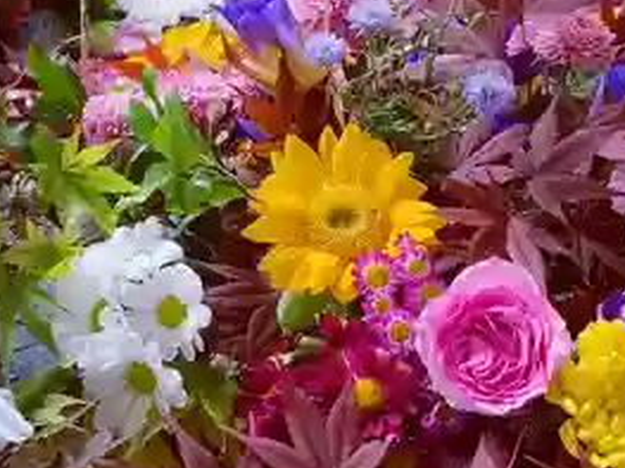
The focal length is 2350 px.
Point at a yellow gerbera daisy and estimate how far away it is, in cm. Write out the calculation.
Location: (336, 210)
Edges: (260, 264), (409, 167)
Span in pixels = √((409 - 260)² + (264 - 167)²) = 178 px
True span ≈ 8.9 cm
Distance = focal length × true span / span in pixels = 2350 × 8.9 / 178 = 117.5 cm
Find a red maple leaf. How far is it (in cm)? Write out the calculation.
Location: (319, 450)
Edges: (243, 435), (376, 466)
Span in pixels = √((376 - 243)² + (466 - 435)²) = 137 px
True span ≈ 6.2 cm
Distance = focal length × true span / span in pixels = 2350 × 6.2 / 137 = 106.4 cm
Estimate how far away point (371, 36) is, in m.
1.272
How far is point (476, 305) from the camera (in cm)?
109.0
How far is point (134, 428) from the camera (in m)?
1.134
